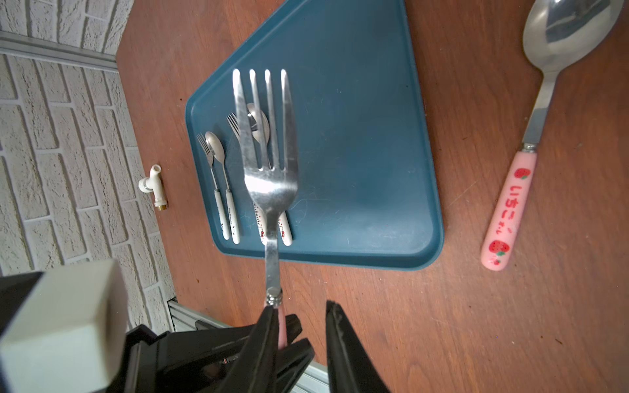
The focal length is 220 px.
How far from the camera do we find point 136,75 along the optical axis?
1.776 ft

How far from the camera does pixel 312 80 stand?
0.767 feet

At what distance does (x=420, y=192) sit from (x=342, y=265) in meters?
0.106

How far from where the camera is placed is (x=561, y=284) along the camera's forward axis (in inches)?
5.75

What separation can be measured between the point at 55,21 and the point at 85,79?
154mm

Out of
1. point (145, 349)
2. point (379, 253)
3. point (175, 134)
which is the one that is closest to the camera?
point (145, 349)

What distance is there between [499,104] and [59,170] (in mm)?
939

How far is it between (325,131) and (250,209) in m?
0.169

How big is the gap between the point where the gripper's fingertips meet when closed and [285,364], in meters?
0.067

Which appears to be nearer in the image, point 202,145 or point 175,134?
point 202,145

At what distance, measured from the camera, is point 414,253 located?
0.654ft

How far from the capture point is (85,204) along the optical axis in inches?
25.33

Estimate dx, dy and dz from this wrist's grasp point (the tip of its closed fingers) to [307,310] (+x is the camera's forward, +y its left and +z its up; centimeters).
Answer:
(20.4, -0.3, -9.8)

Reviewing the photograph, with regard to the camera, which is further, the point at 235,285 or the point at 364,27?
the point at 235,285

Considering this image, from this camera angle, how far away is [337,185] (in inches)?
9.25

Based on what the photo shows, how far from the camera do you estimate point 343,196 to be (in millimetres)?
233

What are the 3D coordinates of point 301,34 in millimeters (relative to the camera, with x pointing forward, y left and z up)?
(234, 3, 156)

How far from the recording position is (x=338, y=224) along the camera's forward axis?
24.4cm

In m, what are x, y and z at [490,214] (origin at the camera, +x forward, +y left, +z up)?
(0.162, -0.138, -0.015)

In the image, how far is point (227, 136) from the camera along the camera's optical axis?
345 millimetres

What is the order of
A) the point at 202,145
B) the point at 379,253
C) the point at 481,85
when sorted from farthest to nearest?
1. the point at 202,145
2. the point at 379,253
3. the point at 481,85

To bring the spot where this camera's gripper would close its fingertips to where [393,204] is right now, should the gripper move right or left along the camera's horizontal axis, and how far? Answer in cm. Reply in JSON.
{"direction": "right", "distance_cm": 8.1}

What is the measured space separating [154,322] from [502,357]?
2.928ft

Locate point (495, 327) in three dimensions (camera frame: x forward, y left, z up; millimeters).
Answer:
(173, -151, -99)

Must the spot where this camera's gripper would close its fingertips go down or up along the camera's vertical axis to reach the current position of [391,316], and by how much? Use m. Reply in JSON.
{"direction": "down", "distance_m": 0.068}

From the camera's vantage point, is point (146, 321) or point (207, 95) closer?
point (207, 95)
